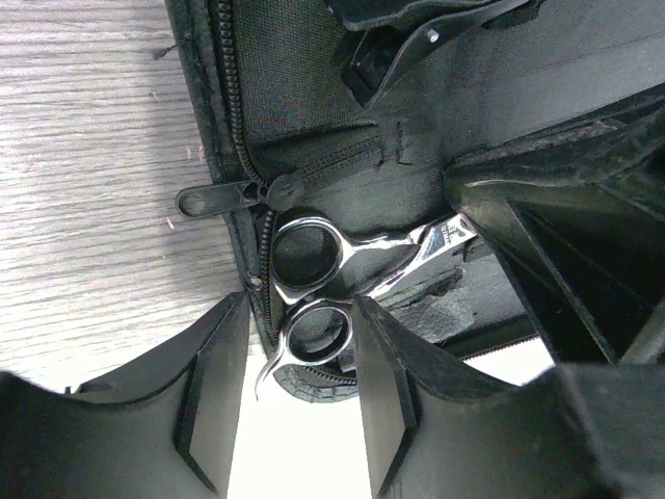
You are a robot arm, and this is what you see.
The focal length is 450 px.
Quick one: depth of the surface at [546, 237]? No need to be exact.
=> About 112 millimeters
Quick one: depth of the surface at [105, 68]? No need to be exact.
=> About 107 millimeters
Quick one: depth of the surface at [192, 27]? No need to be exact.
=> About 106 millimeters
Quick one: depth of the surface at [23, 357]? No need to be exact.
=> About 129 millimeters
